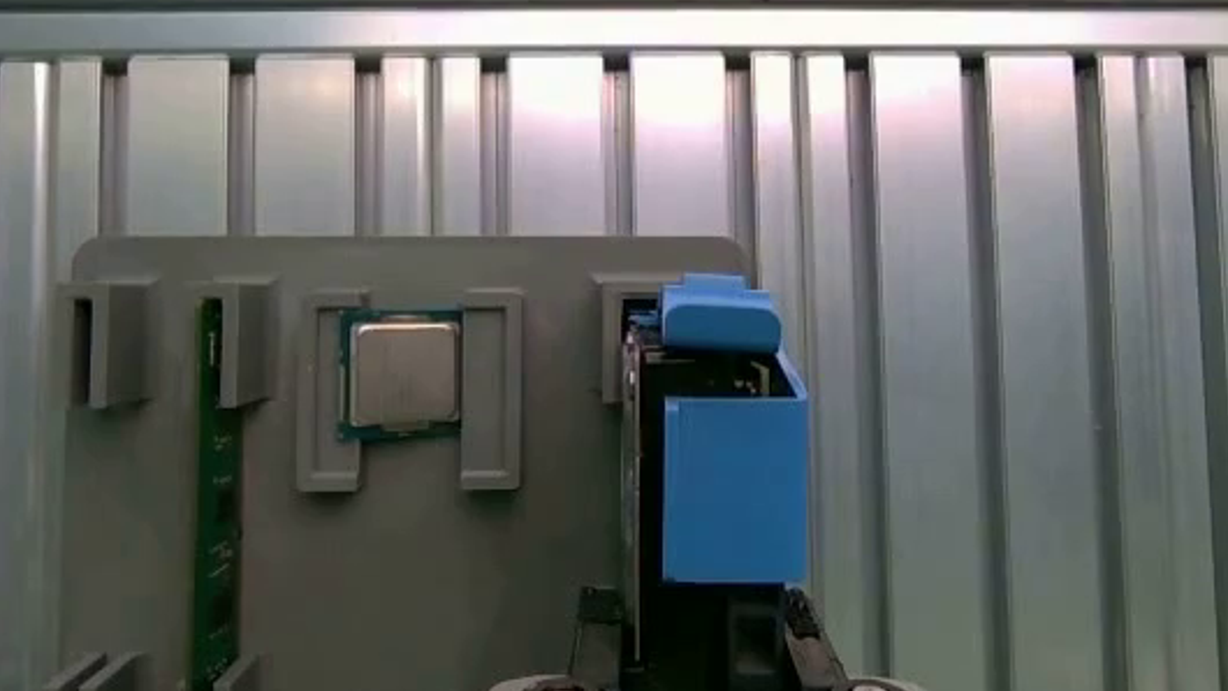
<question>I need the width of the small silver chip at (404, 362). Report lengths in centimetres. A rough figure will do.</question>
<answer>3 cm</answer>
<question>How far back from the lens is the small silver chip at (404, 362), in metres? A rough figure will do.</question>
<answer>0.27 m</answer>
